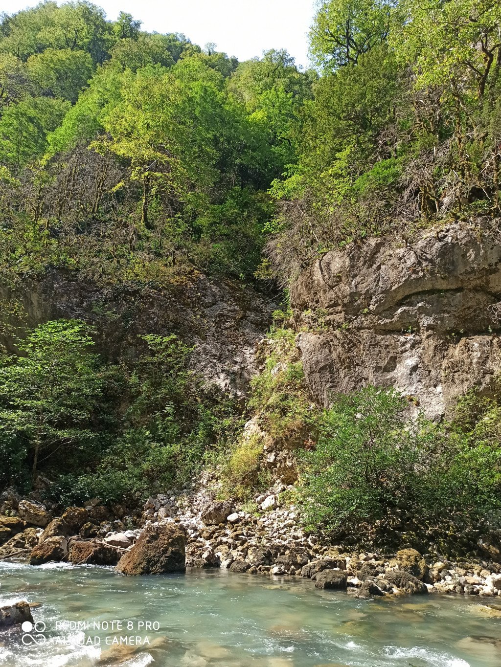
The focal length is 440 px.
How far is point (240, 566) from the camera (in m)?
7.89
